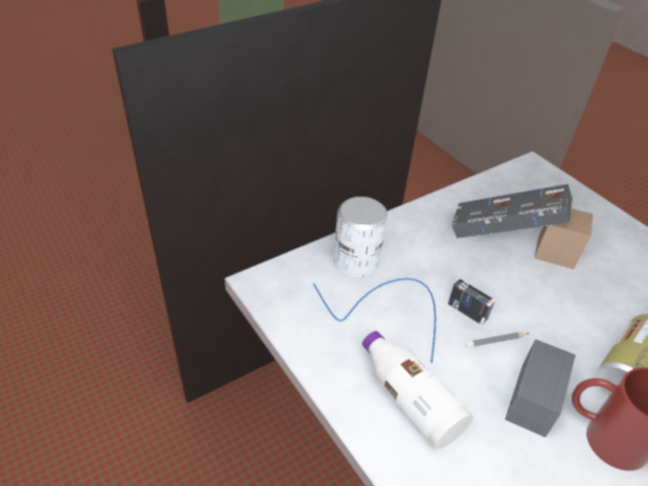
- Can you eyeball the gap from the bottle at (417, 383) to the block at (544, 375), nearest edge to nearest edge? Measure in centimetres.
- 5.5 cm
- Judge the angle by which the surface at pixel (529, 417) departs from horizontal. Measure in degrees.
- 90 deg
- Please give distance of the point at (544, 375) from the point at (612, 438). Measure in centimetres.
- 10.0 cm
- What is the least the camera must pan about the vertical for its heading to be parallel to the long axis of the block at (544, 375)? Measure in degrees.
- 24 deg
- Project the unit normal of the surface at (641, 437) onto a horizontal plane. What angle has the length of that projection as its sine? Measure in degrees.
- 90 deg
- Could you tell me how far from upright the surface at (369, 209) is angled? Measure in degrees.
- 90 deg
